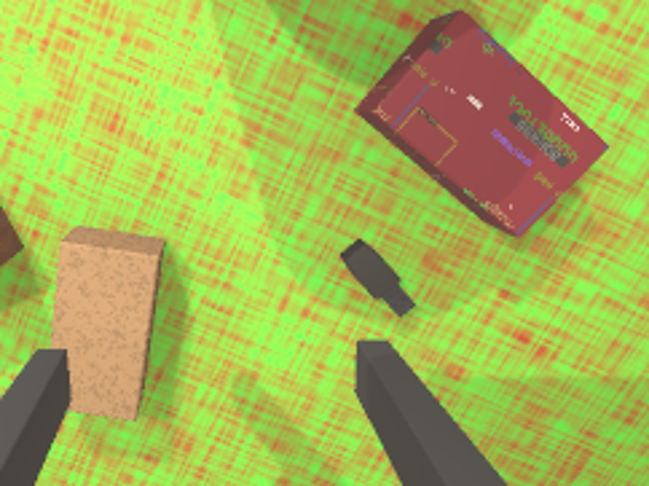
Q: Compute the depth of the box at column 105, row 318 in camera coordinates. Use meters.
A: 0.172 meters
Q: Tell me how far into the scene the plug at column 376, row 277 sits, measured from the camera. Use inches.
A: 8.0 inches
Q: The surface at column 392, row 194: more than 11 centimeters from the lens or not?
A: Yes
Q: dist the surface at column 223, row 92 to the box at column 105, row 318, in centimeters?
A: 9.1 centimeters
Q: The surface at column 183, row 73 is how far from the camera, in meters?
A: 0.178 meters
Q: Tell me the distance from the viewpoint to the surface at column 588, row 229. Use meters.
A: 0.227 meters
